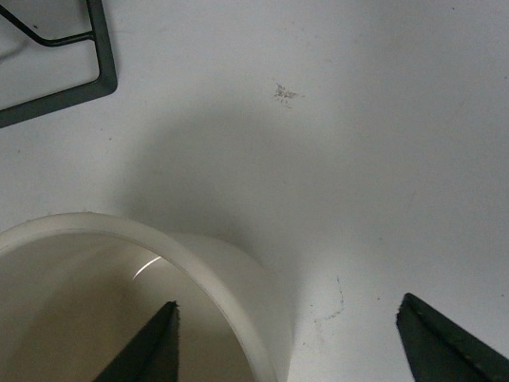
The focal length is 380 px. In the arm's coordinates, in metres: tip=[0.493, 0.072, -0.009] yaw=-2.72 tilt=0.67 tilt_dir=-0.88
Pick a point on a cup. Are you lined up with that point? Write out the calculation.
Cup: pixel (222, 283)
Going straight down, the gripper lands at: (270, 305)
Error right in the picture ≈ -0.008 m
Error up in the picture ≈ 0.007 m
Picture right, in the arm's axes = (cos(yaw), sin(yaw)) = (cos(-2.72), sin(-2.72)) = (-0.912, -0.409)
Picture up, in the arm's axes = (-sin(yaw), cos(yaw)) = (0.409, -0.912)
Move = error right × picture right + error up × picture up = -0.008 × (-0.912, -0.409) + 0.007 × (0.409, -0.912) = (0.010, -0.003) m
Goal = tip + move = (0.493, 0.072) + (0.010, -0.003) = (0.503, 0.069) m
Distance to move = √(0.010² + (-0.003)²) = 0.010 m
Lined up (within 0.02 m)? 0.010 < 0.02, so yes
